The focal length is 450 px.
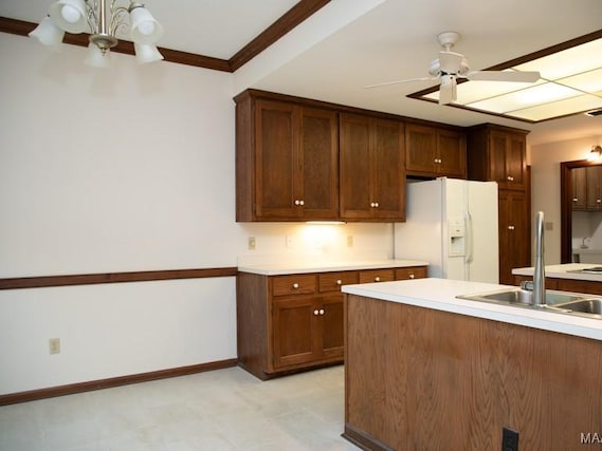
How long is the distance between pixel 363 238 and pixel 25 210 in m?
2.91

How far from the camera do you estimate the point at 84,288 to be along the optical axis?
3307 millimetres

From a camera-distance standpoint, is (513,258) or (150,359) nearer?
(150,359)

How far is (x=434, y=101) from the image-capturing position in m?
4.00

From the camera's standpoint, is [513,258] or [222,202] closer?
[222,202]

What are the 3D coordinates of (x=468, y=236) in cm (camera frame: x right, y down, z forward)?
(163, 10, 437)

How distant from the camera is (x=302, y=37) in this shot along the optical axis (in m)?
2.91

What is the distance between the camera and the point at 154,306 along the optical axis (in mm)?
3566

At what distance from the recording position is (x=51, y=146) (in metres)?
3.21

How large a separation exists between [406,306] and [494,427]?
0.62 metres

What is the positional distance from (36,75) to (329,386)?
3.01 metres

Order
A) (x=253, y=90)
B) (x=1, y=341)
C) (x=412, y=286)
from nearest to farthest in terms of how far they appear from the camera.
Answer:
(x=412, y=286), (x=1, y=341), (x=253, y=90)

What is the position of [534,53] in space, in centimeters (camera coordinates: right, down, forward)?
(153, -113, 292)

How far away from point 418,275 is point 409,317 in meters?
2.21

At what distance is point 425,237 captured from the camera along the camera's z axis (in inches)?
175

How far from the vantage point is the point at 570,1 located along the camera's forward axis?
223cm

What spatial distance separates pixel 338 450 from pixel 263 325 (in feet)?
4.28

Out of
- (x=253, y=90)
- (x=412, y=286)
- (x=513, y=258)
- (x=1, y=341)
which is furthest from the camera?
(x=513, y=258)

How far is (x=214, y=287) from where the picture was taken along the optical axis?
3814 mm

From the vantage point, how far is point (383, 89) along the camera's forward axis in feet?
12.0

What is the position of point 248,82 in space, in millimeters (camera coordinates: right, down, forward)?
(-421, -1140, 3624)

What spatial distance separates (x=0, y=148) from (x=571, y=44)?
147 inches

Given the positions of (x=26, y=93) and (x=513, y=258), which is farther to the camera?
(x=513, y=258)
